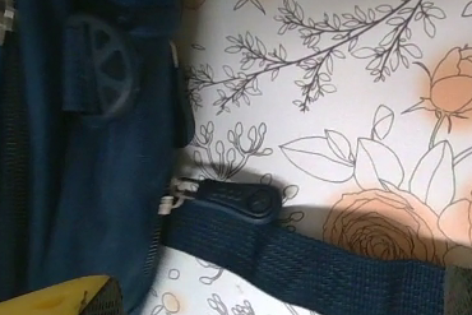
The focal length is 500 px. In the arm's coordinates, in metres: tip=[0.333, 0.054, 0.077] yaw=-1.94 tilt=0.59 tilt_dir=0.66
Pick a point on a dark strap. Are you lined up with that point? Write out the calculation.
Dark strap: at (362, 292)
Spot straight below the gripper: (391, 198)
Offset right in the picture ≈ -0.005 m
Offset up in the picture ≈ -0.027 m
Picture right, in the arm's axes = (cos(yaw), sin(yaw)) = (cos(-1.94), sin(-1.94)) = (-0.361, -0.933)
Picture up, in the arm's axes = (-sin(yaw), cos(yaw)) = (0.933, -0.361)
Move = offset right · picture right + offset up · picture up = -0.005 · (-0.361, -0.933) + (-0.027) · (0.933, -0.361) = (-0.023, 0.014) m
New position = tip + move = (0.333, 0.054) + (-0.023, 0.014) = (0.310, 0.068) m
Length of the move = √((-0.023)² + 0.014²) = 0.027 m
Lined up (within 0.02 m)? 0.027 ≥ 0.02, so no
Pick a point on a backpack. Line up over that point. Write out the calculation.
Backpack: at (31, 120)
Spot straight below the gripper: (391, 198)
Offset right in the picture ≈ -0.106 m
Offset up in the picture ≈ 0.022 m
Picture right, in the arm's axes = (cos(yaw), sin(yaw)) = (cos(-1.94), sin(-1.94)) = (-0.361, -0.933)
Picture up, in the arm's axes = (-sin(yaw), cos(yaw)) = (0.933, -0.361)
Move = offset right · picture right + offset up · picture up = -0.106 · (-0.361, -0.933) + 0.022 · (0.933, -0.361) = (0.059, 0.091) m
New position = tip + move = (0.333, 0.054) + (0.059, 0.091) = (0.392, 0.145) m
Length of the move = √(0.059² + 0.091²) = 0.108 m
Lined up before the move (within 0.02 m)? 0.108 ≥ 0.02, so no
